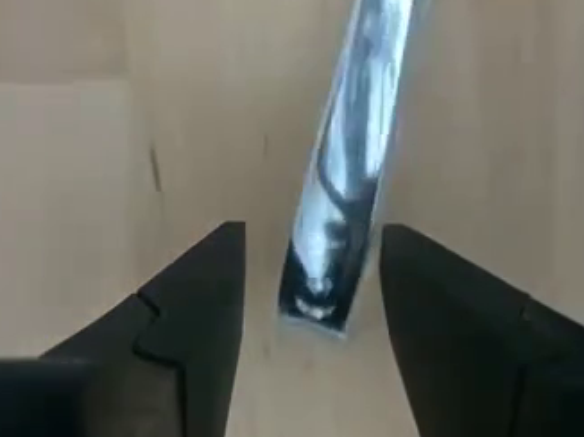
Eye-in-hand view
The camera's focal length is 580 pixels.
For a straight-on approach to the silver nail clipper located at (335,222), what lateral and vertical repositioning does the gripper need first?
right by 0.2 cm / up by 0.2 cm
